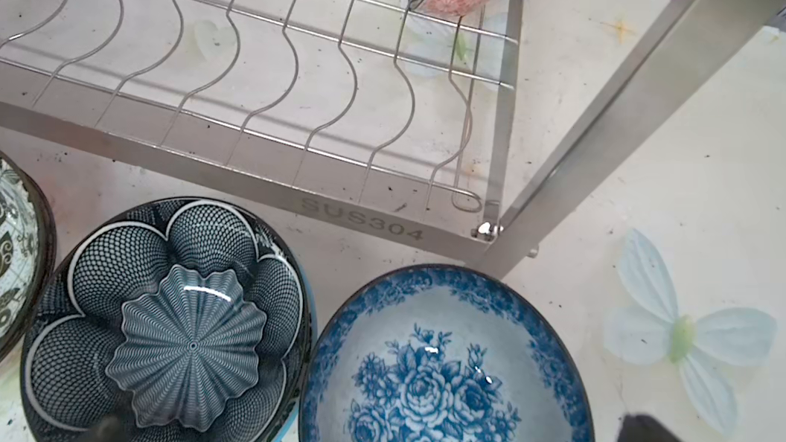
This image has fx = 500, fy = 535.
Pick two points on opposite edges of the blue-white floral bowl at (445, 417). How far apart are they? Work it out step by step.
Real size ≈ 11.9 cm
Edge pixels: (300, 422), (591, 422)
Size in the image = 591 - 300 = 291 px
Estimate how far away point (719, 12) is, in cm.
12.7
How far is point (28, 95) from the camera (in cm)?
33.1
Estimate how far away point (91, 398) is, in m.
0.218
